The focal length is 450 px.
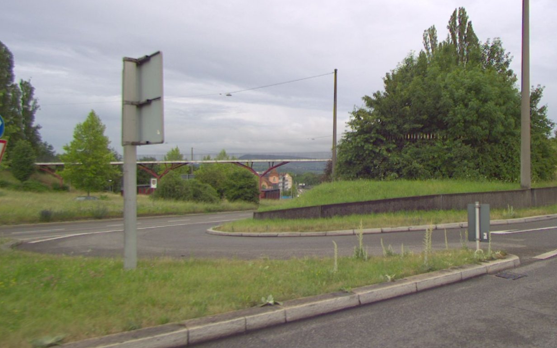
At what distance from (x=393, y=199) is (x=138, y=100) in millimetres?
12172

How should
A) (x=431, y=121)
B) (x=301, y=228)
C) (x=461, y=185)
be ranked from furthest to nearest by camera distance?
(x=431, y=121), (x=461, y=185), (x=301, y=228)

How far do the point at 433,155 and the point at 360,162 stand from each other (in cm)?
520

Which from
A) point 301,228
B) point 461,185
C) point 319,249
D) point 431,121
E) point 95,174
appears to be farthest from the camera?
point 95,174

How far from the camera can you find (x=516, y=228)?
14066 mm

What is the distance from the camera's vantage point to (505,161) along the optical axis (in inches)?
968

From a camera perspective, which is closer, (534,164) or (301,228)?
(301,228)

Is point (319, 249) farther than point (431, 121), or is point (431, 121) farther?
point (431, 121)

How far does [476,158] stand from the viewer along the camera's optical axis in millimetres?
24750

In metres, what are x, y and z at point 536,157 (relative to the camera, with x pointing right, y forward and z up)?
(15.51, 25.25, 0.96)

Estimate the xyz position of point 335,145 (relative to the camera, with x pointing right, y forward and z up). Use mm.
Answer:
(4182, 32530, 1980)

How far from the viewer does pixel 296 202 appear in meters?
22.4

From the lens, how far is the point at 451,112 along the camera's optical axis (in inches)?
963

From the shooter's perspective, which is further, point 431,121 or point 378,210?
point 431,121

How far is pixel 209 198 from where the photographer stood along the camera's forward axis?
5277cm

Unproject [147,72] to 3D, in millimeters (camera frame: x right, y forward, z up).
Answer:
(-2344, 8491, 1761)

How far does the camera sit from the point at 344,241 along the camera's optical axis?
44.2 ft

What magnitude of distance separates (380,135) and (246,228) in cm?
1144

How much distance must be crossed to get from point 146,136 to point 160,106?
0.80 meters

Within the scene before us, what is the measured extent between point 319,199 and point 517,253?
40.4ft

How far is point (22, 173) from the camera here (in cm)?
7919

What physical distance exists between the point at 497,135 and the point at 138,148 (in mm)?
22112

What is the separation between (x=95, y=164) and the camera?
232 ft
